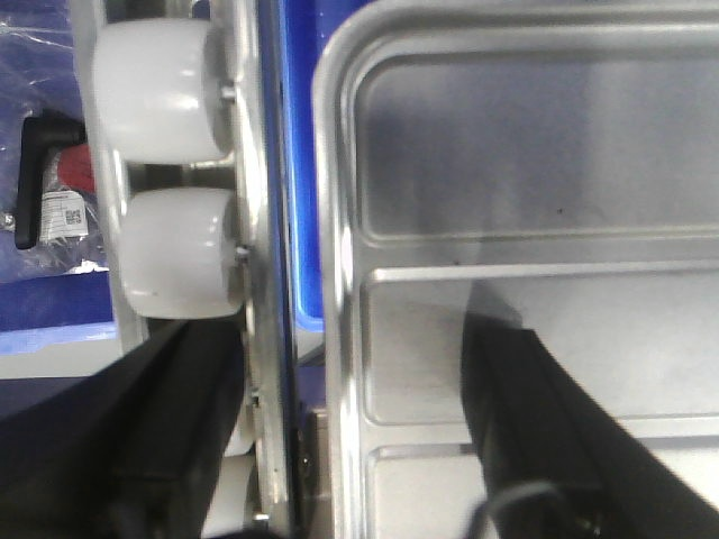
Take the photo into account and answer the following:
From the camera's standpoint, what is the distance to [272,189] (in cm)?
13.6

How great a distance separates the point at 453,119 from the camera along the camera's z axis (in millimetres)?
109

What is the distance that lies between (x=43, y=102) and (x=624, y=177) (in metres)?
0.531

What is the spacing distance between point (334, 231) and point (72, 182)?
0.497m

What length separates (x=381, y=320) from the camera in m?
0.118

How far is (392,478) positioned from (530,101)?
8.9 cm

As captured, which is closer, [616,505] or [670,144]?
[616,505]

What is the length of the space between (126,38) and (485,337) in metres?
0.096

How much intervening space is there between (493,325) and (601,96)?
5.1 centimetres

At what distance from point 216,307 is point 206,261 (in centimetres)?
1.2

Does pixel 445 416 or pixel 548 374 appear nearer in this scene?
pixel 548 374

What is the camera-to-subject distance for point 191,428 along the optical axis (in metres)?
0.083

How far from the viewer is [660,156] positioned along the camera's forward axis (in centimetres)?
11.3

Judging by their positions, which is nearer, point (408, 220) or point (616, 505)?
point (616, 505)

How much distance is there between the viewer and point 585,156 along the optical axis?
4.43 inches

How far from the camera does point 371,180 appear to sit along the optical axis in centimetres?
11.0

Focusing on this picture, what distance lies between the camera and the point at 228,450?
0.133 metres

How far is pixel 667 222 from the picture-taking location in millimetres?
116

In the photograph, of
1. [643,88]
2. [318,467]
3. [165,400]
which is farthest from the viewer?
[318,467]

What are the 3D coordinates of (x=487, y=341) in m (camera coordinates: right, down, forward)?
(0.026, 0.019, 0.105)

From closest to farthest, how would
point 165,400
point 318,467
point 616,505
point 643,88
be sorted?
1. point 616,505
2. point 165,400
3. point 643,88
4. point 318,467

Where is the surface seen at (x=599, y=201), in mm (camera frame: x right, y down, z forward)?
(52, -9, 115)

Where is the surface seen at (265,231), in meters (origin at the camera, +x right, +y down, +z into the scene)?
(-0.020, -0.003, 0.135)
